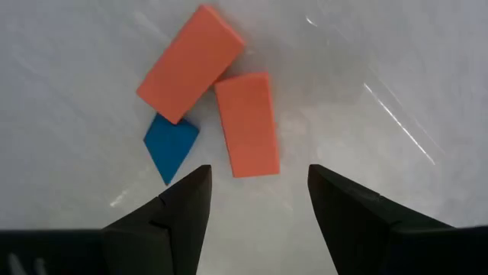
* **the blue block at pixel column 171, row 145 distance from fingertips:** 69 millimeters
